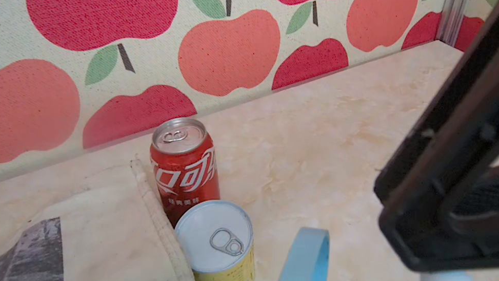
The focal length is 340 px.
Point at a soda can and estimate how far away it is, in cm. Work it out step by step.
Location: (181, 151)
Opposite edges: (155, 176), (214, 163)
Span in pixels = √((214 - 155)² + (176 - 163)²) = 60 px
True span ≈ 5.9 cm
Depth = focal length × true span / span in pixels = 340 × 5.9 / 60 = 33.4 cm
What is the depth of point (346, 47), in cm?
70.8
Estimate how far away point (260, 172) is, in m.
0.469
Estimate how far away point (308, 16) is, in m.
0.628
